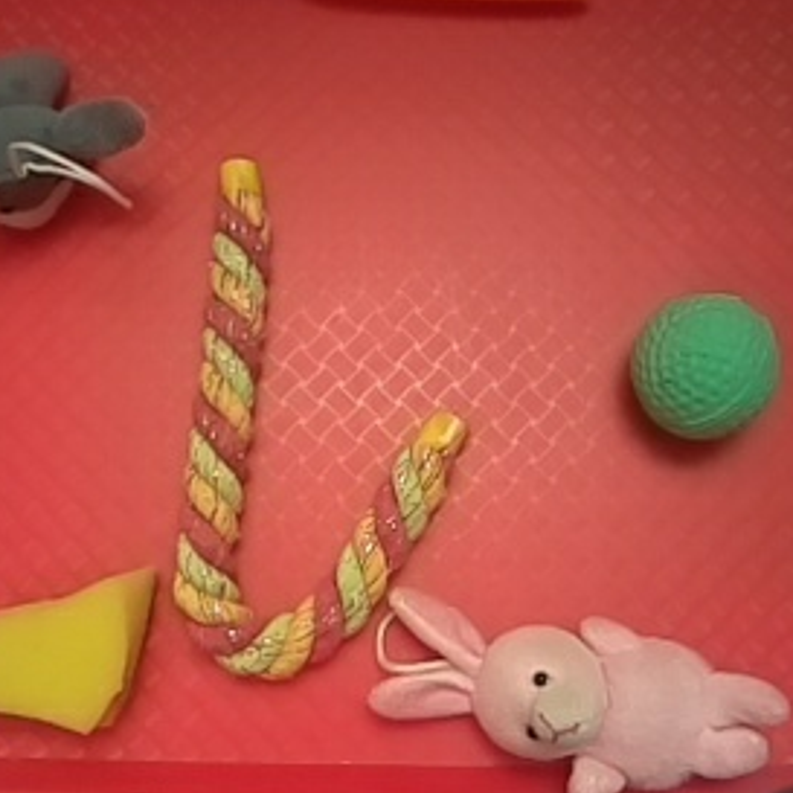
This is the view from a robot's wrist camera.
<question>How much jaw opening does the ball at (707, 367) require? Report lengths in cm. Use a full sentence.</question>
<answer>A grasp on the ball at (707, 367) requires a jaw opening of about 4.1 centimetres.</answer>
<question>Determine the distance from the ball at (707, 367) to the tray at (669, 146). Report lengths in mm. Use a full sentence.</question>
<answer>The tray at (669, 146) lies at a distance from the ball at (707, 367) of about 87 millimetres.</answer>
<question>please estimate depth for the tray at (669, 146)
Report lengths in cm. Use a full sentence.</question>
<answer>The tray at (669, 146) is at a depth of 30.3 centimetres.</answer>
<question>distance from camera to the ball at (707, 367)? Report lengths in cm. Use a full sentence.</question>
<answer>From the viewpoint of this photo, the ball at (707, 367) is 26.5 centimetres away.</answer>
